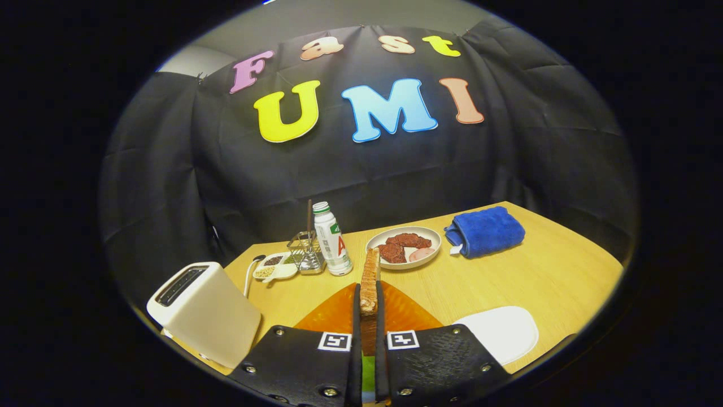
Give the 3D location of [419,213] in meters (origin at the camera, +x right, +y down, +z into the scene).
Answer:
(0.223, 0.016, 0.762)

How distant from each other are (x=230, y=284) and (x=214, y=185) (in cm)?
72.4

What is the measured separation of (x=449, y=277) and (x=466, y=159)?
0.60m

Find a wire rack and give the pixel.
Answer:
(305, 252)

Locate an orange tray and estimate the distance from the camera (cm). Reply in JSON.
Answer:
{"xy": [334, 314], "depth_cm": 9.1}

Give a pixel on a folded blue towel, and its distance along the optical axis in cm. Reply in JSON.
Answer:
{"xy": [485, 230], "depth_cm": 38.2}

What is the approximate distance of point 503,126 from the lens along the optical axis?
0.64 metres

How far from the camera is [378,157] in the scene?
70.0 centimetres

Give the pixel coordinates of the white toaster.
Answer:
[203,311]

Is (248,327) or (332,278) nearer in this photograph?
(248,327)

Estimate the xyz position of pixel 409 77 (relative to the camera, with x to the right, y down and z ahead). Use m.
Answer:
(0.185, -0.672, 0.591)

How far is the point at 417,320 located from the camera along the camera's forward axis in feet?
0.27

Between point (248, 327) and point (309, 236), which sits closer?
point (248, 327)

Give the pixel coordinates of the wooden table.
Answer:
(541,271)

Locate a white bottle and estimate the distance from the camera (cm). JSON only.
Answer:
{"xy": [332, 240], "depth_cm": 41.1}

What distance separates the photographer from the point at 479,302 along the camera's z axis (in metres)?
0.25

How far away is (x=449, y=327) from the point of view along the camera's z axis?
2.48 inches

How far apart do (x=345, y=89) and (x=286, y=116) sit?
0.29 metres

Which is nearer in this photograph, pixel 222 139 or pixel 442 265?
pixel 442 265

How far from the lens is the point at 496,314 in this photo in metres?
0.20

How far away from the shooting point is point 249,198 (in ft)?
2.33

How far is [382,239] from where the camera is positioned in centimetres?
56.4

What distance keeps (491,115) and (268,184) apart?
110.7 cm
